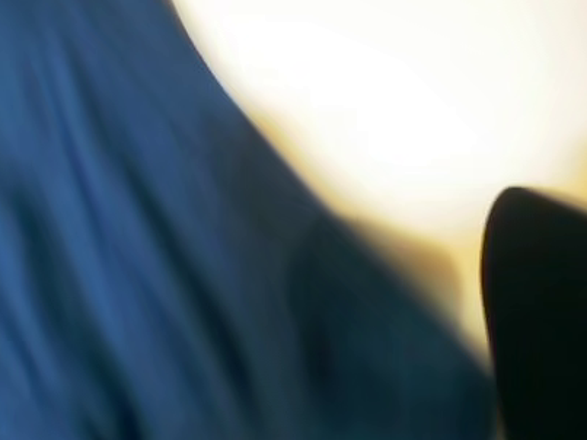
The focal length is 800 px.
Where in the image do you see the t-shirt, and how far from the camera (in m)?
(42, 190), 0.210 m

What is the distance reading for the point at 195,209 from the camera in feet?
0.648

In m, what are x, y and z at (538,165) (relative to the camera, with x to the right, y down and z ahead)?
(0.051, -0.011, 0.177)

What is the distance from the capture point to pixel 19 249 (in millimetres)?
209

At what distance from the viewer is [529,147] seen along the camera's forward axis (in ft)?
0.582

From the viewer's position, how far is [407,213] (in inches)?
7.22

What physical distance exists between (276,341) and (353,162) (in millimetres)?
47

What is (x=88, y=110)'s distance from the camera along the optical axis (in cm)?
20.9

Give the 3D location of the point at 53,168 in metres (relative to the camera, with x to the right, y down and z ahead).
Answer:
(-0.064, -0.014, 0.210)

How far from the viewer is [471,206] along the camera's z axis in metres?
0.180

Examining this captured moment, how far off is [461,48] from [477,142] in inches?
0.79

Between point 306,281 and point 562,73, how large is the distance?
7.0 cm

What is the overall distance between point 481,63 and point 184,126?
7.1 centimetres

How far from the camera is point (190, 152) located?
0.652 ft

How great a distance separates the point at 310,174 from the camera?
189 millimetres
